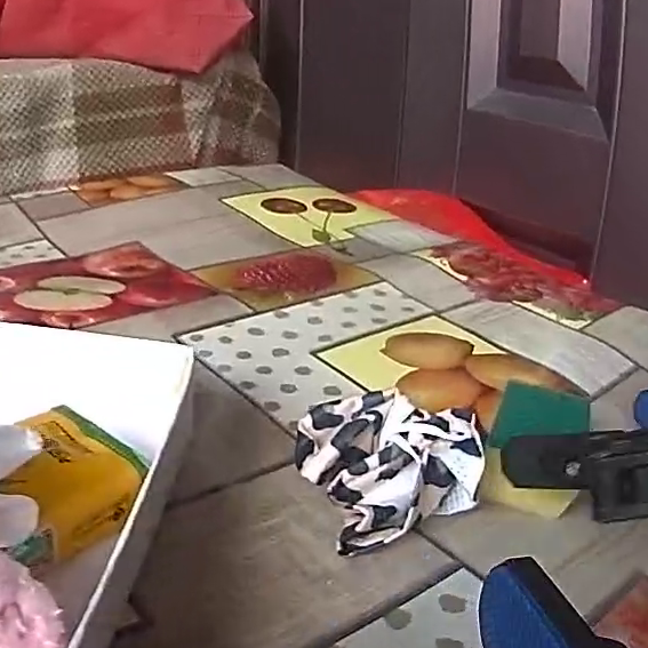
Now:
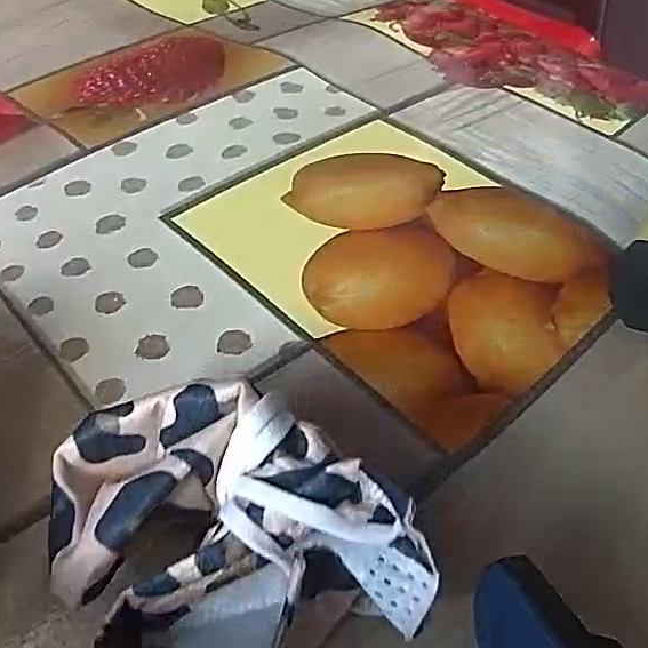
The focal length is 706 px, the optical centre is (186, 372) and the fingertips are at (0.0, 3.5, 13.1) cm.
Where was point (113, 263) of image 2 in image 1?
[286, 371]
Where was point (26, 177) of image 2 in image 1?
[221, 321]
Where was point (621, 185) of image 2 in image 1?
[586, 358]
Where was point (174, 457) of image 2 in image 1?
[367, 414]
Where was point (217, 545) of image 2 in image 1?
[387, 450]
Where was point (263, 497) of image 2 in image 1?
[409, 428]
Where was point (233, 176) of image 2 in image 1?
[350, 337]
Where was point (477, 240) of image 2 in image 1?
[493, 378]
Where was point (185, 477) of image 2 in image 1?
[370, 424]
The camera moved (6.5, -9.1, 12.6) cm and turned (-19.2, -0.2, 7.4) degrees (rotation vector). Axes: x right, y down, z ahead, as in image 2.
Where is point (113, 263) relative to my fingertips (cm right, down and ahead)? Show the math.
In image 1: (286, 371)
Lens distortion: small
With the camera's turn undone = (286, 371) rotated by (19.2, 0.2, -7.4) degrees = (278, 111)
Parallax in x = 278 - 113 = 165 px
Pixels from centre = 278 - 186 = 92 px
Depth = (focal length × move right - pixels from centre × move ahead) / parallax = (706 × 6.5 - 92 × 12.6) / 165 = (4589 - 1159.2) / 165 = 3429.8 / 165 = 20.8 cm
Right of the camera = (x - centre x) × depth / focal length = (113 - 186) × 20.8 / 706 = -2.2 cm
Down from the camera = (y - centre y) × depth / focal length = (263 - 372) × 20.8 / 706 = -3.2 cm
From the fingertips = (right, down, depth) - fingertips = (-2.2, -3.2, 20.8) - (0.0, 3.5, 13.1) = (-2.2, -6.7, 7.7) cm
Between the fingers? no
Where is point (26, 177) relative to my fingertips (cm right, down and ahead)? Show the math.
In image 1: (221, 321)
Lens distortion: small
With the camera's turn undone = (221, 321) rotated by (19.2, 0.2, -7.4) degrees = (203, 63)
Parallax in x = 203 - 26 = 177 px
Pixels from centre = 203 - 186 = 17 px
Depth = (focal length × move right - pixels from centre × move ahead) / parallax = (706 × 6.5 - 17 × 12.6) / 177 = (4589 - 214.2) / 177 = 4374.8 / 177 = 24.7 cm
Right of the camera ≈ -5.9 cm
Down from the camera ≈ -7.1 cm
From the fingertips = (right, down, depth) - fingertips = (-5.9, -7.1, 24.7) - (0.0, 3.5, 13.1) = (-5.9, -10.6, 11.6) cm
Between the fingers? no
